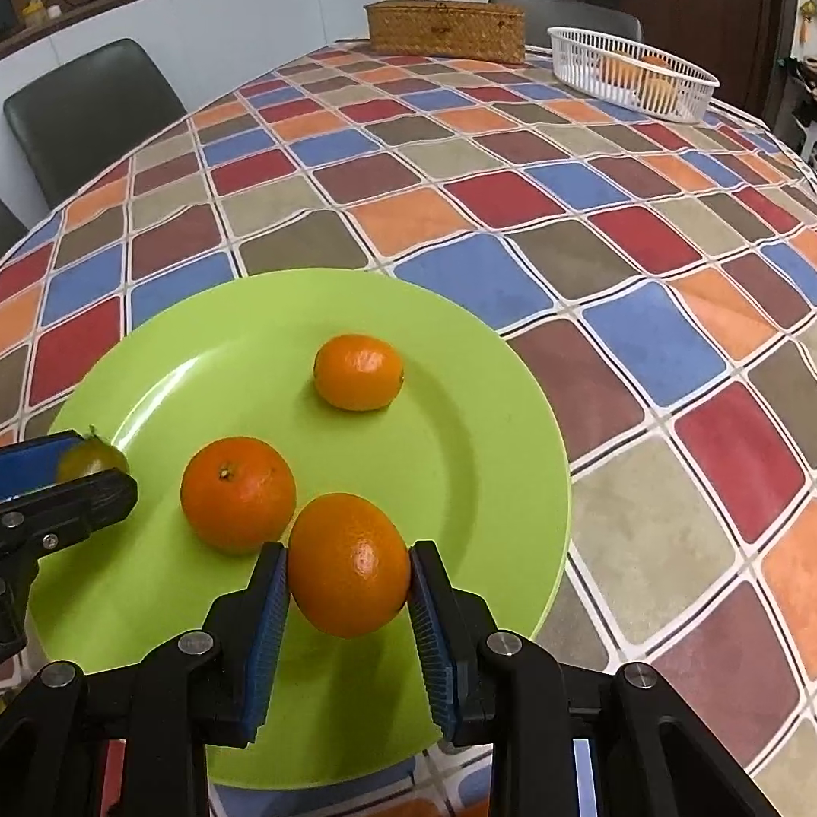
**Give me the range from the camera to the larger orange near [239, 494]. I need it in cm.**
14.7

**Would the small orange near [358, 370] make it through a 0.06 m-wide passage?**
Yes.

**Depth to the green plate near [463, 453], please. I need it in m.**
0.172

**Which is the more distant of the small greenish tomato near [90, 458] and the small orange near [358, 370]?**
small orange

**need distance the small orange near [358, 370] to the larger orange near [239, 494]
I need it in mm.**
65

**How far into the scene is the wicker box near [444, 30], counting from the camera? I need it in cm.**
52.4

